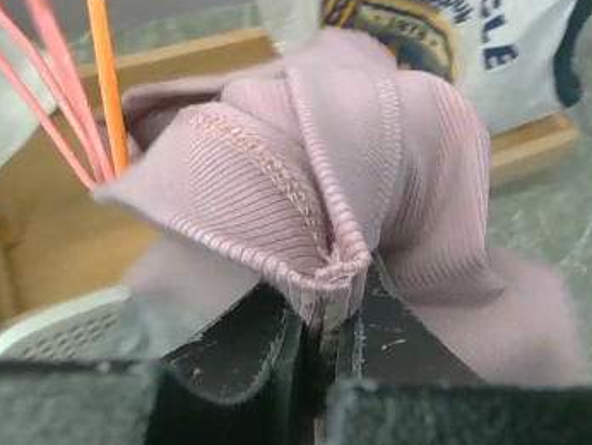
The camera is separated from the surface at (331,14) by 0.600 meters.
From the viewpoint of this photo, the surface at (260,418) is 0.054 meters away.
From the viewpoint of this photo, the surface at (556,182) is 0.707 meters away.
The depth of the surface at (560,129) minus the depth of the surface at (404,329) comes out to 0.586 meters.
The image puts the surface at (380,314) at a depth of 0.097 meters.
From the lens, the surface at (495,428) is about 0.032 meters away.
